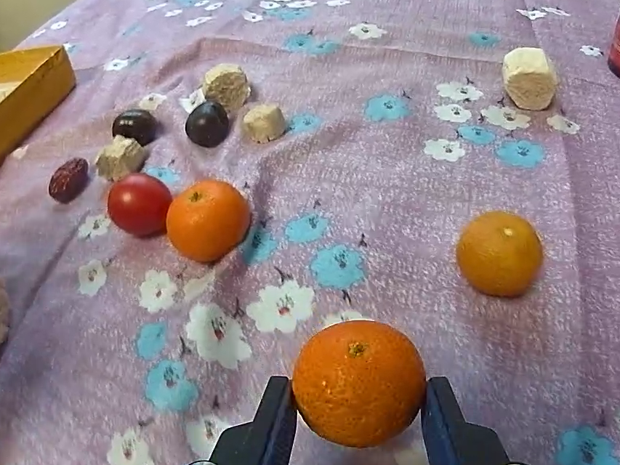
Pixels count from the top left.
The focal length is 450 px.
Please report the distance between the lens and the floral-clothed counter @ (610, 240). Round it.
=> 18 cm
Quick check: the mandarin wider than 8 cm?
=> no
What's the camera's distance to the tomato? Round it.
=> 18 cm
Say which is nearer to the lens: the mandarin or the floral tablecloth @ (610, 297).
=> the mandarin
